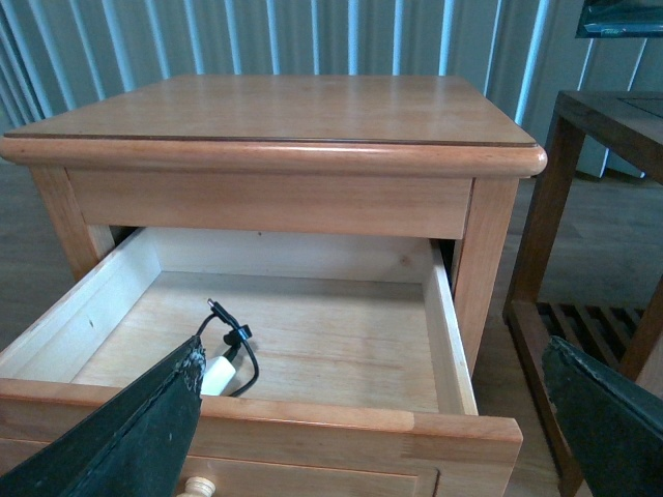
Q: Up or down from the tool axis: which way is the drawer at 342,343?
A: Shift down.
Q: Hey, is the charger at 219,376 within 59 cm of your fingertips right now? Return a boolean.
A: true
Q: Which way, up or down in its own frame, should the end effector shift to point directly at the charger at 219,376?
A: You'd move down.
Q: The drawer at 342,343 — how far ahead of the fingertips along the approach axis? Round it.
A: 10 in from the fingertips.
